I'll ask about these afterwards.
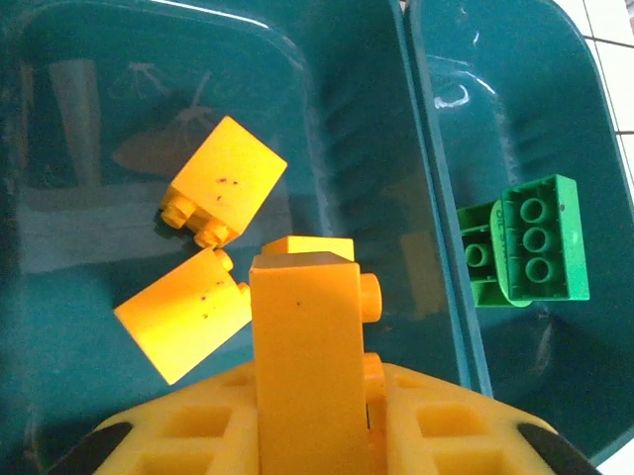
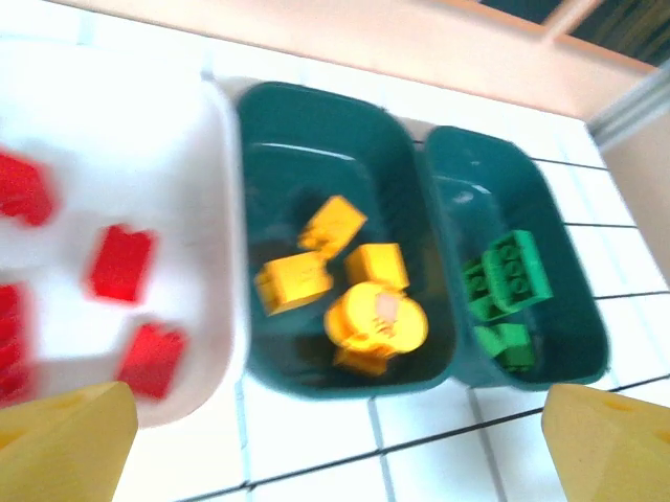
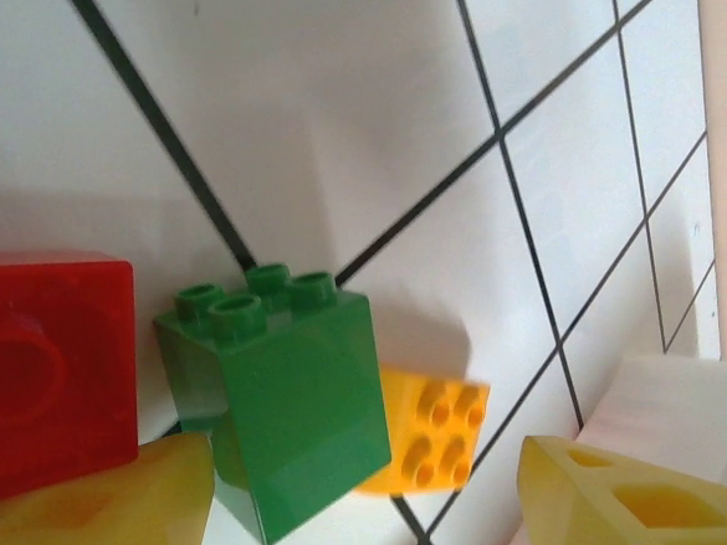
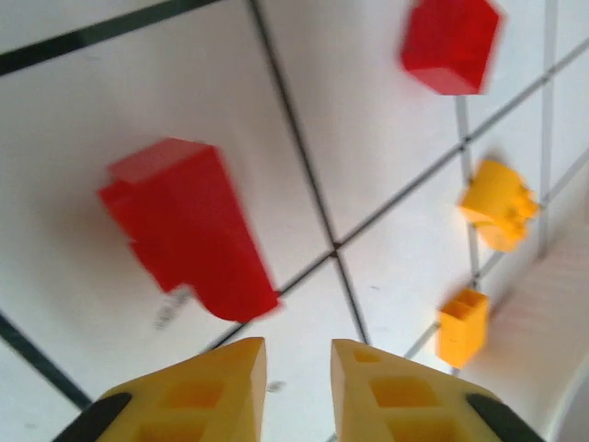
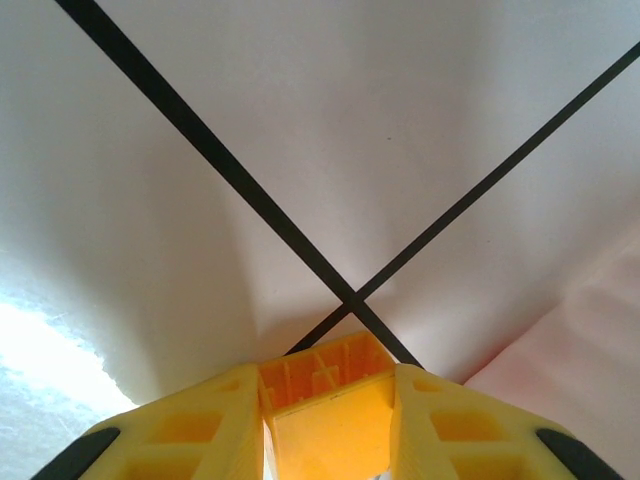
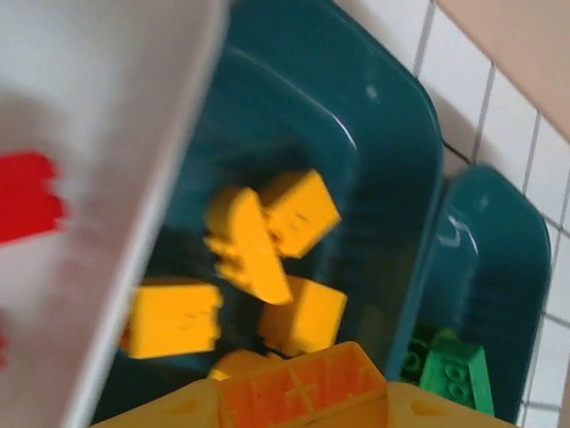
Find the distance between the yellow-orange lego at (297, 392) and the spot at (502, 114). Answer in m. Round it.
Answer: approximately 0.44 m
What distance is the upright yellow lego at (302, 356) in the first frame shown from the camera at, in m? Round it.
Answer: approximately 0.07 m
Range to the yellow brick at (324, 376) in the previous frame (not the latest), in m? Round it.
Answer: approximately 0.09 m
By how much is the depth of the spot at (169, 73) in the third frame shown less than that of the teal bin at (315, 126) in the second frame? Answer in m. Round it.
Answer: 0.27 m
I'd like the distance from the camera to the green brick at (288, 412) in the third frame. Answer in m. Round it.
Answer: approximately 0.09 m
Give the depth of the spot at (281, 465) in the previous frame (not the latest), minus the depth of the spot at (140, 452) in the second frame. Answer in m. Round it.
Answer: -0.16 m
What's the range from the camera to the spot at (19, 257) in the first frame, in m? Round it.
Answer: approximately 0.14 m
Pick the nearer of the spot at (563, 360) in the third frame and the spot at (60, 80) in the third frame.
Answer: the spot at (60, 80) in the third frame
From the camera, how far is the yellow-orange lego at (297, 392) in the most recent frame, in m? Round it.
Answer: approximately 0.09 m
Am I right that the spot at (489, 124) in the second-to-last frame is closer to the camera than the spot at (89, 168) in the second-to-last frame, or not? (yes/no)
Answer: no
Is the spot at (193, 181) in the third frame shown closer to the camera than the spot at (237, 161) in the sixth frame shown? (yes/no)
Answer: yes
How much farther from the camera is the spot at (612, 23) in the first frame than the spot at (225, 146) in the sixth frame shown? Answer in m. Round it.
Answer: 0.15 m
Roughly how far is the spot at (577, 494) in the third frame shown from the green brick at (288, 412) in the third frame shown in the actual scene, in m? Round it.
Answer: approximately 0.05 m
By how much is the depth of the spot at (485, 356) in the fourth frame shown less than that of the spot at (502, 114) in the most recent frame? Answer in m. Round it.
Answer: 0.21 m
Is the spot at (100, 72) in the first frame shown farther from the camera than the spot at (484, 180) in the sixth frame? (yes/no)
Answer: no
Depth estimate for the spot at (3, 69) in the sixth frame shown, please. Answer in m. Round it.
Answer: approximately 0.20 m
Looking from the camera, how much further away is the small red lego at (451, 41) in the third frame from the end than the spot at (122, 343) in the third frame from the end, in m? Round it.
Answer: approximately 0.02 m
